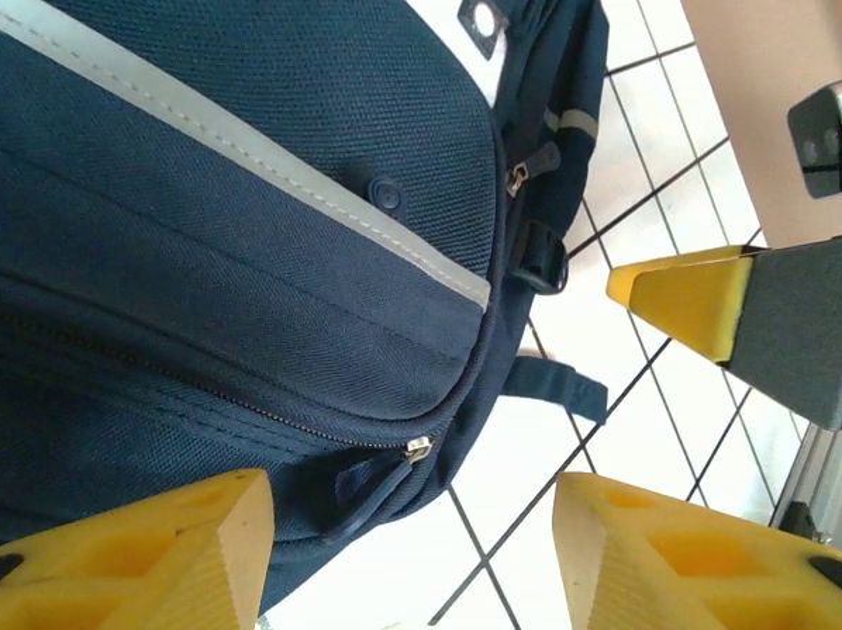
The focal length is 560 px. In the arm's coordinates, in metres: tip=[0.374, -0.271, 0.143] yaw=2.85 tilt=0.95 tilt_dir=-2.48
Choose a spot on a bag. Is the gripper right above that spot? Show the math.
Bag: at (264, 256)
Going straight down, the gripper lands at: (176, 470)
Error right in the picture ≈ -0.009 m, after correcting for the viewing angle (in raw pixels, the point is right of the landing spot)
Error up in the picture ≈ 0.054 m
Picture right, in the arm's axes = (cos(yaw), sin(yaw)) = (cos(2.85), sin(2.85)) = (-0.958, 0.287)
Picture up, in the arm's axes = (-sin(yaw), cos(yaw)) = (-0.287, -0.958)
Move = error right * picture right + error up * picture up = -0.009 * (-0.958, 0.287) + 0.054 * (-0.287, -0.958) = (-0.007, -0.054) m
Goal = tip + move = (0.374, -0.271) + (-0.007, -0.054) = (0.367, -0.325) m
Length of the move = sqrt((-0.007)^2 + (-0.054)^2) = 0.054 m
Lined up (within 0.02 m)? 0.054 >= 0.02, so no
